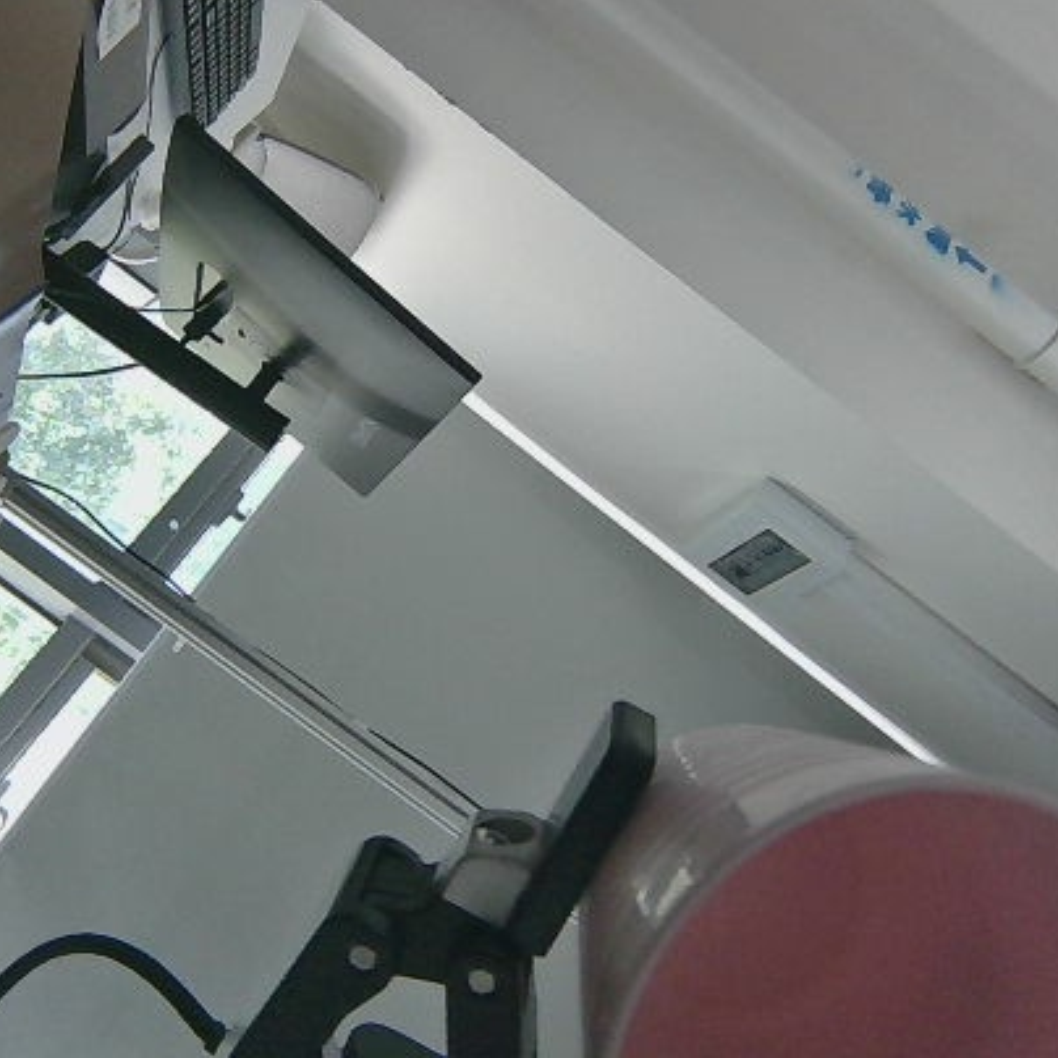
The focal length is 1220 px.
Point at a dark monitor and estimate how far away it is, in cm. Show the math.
Location: (294, 323)
Edge pixels: (162, 208), (420, 435)
Apparent size = sqrt((420 - 162)^2 + (435 - 208)^2) = 344 px
Physical size ≈ 31.0 cm
Depth = focal length * physical size / apparent size = 1220 * 31.0 / 344 = 109.9 cm
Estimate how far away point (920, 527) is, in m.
2.479
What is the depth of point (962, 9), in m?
2.455
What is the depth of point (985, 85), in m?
2.549
